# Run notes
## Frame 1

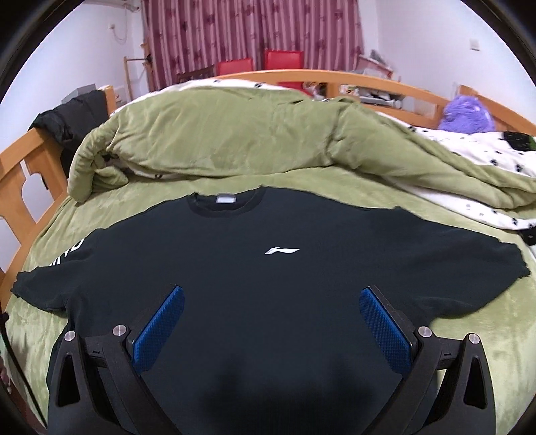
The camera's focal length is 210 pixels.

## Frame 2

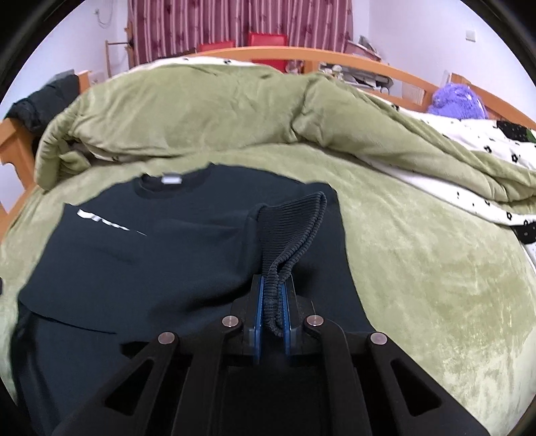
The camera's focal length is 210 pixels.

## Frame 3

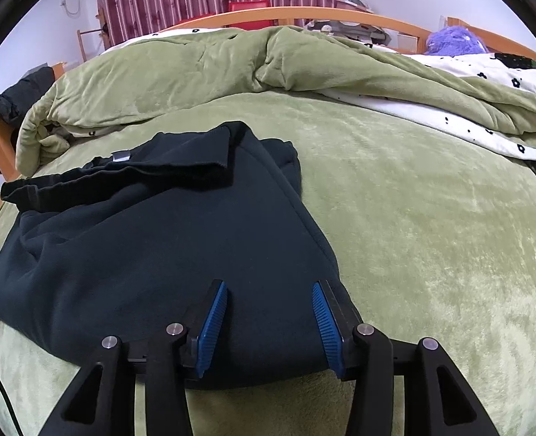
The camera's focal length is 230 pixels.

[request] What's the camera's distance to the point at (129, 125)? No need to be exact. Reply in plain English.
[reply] The depth at the point at (129, 125) is 18 inches.
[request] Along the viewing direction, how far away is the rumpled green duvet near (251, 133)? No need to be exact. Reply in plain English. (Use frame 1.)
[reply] From the lens, the rumpled green duvet near (251, 133) is about 20 inches away.
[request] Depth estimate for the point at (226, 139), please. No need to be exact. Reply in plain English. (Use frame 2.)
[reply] The point at (226, 139) lies at roughly 17 inches from the camera.
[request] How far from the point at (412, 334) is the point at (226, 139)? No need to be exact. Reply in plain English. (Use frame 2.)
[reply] A string stretched from the point at (226, 139) to the point at (412, 334) would measure 19 inches.
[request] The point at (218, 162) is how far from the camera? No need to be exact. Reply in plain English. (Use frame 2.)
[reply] Looking through the camera, the point at (218, 162) is about 15 inches away.
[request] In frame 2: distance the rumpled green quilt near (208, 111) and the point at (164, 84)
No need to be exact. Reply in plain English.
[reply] Between the rumpled green quilt near (208, 111) and the point at (164, 84), the distance is 7 inches.
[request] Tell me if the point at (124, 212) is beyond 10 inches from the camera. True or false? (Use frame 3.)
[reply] false
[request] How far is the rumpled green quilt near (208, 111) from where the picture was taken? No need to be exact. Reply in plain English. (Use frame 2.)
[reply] The rumpled green quilt near (208, 111) lies at roughly 17 inches from the camera.
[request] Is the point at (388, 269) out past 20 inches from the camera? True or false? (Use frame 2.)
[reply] false
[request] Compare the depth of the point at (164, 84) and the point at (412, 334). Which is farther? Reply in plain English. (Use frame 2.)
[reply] Seen from the camera, of the point at (164, 84) and the point at (412, 334) the further one is the point at (164, 84).
